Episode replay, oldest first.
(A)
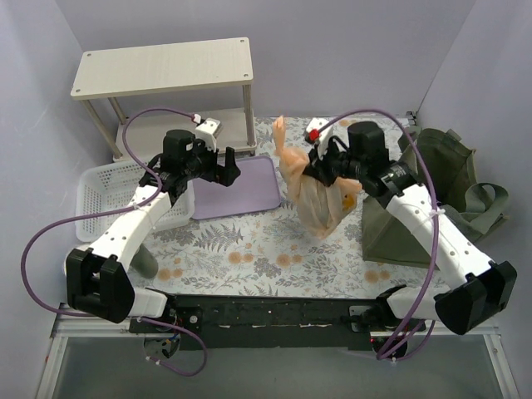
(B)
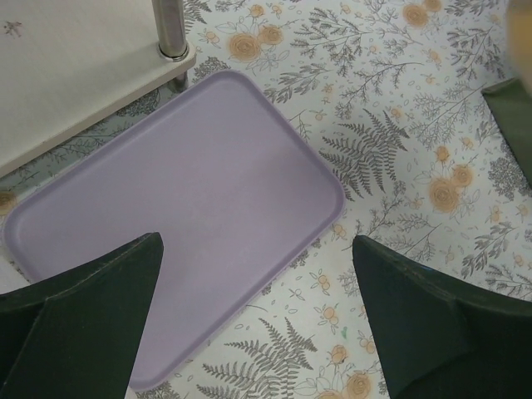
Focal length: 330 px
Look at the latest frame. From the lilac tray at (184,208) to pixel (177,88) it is 13.9 centimeters.
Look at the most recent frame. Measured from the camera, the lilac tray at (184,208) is 34.9 centimeters away.
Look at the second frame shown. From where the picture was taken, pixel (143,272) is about 12.8 centimeters away.
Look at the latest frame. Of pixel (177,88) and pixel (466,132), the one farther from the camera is pixel (466,132).
